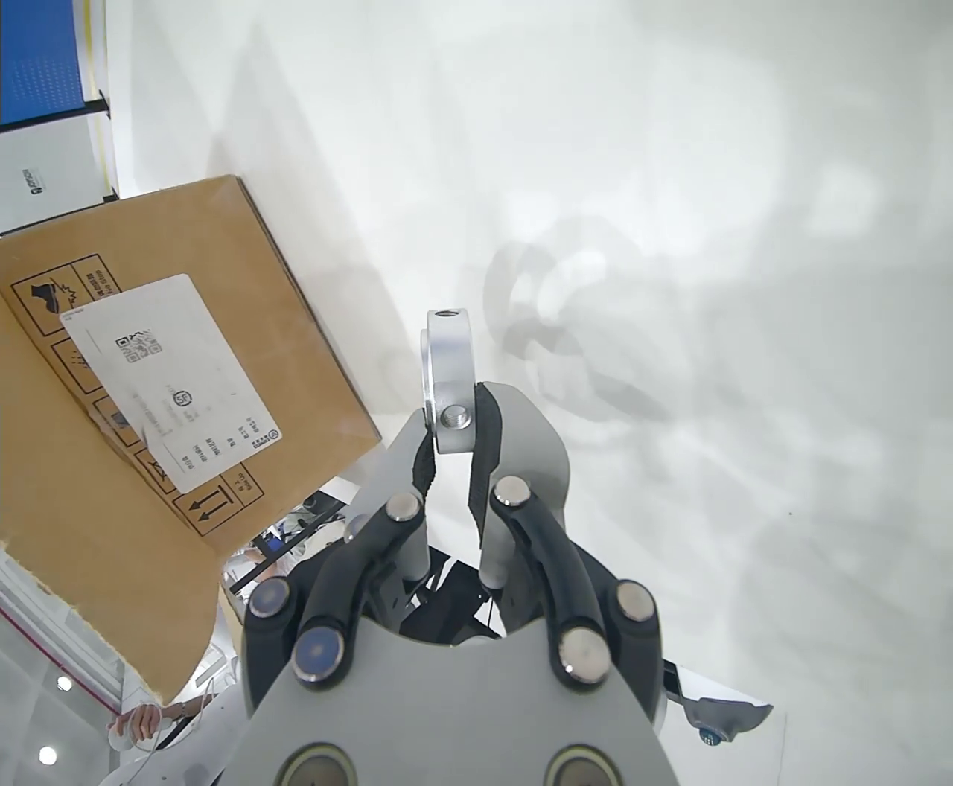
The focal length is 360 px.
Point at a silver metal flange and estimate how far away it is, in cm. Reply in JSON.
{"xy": [444, 342], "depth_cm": 11.3}
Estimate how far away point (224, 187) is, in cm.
24.5
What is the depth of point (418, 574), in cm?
8.7
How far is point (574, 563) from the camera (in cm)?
7.1
